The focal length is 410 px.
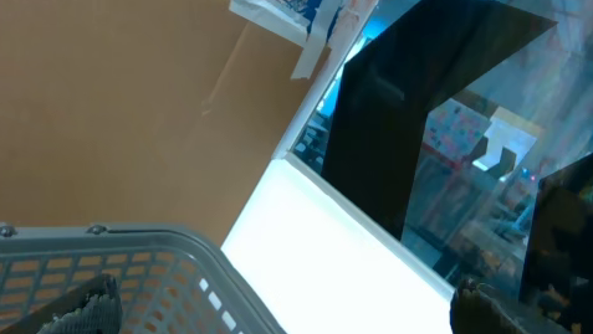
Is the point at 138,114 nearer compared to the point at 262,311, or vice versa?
the point at 262,311

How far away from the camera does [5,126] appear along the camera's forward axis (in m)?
0.464

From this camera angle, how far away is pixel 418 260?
27.21 inches

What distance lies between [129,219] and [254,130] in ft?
0.886

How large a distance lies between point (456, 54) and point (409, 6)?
140 millimetres

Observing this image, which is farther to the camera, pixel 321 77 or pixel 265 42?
pixel 321 77

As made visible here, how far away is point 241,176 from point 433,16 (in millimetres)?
472

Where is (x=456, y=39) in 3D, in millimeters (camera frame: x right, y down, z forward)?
(278, -223, 703)

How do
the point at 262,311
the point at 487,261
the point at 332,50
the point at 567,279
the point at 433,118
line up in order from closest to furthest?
the point at 262,311, the point at 567,279, the point at 487,261, the point at 433,118, the point at 332,50

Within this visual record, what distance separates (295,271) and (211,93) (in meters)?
0.381

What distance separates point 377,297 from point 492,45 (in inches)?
18.25

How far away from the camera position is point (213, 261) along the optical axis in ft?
1.836

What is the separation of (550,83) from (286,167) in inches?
18.94

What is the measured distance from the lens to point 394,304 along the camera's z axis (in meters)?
0.680

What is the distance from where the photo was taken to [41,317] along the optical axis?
71mm

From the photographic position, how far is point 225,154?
2.448ft

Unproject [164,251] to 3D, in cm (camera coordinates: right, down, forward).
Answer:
(-18.5, 11.8, 56.4)

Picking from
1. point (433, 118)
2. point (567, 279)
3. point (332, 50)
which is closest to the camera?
point (567, 279)

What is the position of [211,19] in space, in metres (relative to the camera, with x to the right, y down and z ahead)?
(-0.122, -0.212, 0.569)

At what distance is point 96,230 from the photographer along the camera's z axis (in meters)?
0.475

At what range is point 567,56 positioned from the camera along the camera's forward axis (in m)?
0.604

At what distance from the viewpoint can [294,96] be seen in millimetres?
782

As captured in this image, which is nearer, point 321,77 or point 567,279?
point 567,279
